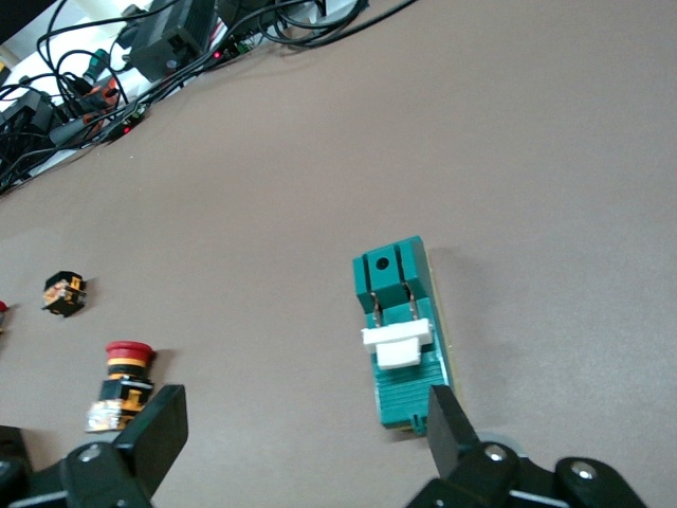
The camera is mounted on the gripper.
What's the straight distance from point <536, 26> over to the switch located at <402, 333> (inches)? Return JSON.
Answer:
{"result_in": 12.3}
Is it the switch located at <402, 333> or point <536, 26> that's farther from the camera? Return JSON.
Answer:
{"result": "point <536, 26>"}
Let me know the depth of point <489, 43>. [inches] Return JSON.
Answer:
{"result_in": 14.8}
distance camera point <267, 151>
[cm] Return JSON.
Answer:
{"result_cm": 45.0}
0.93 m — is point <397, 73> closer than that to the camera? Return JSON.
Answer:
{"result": true}
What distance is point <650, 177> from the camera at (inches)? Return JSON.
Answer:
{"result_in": 10.0}
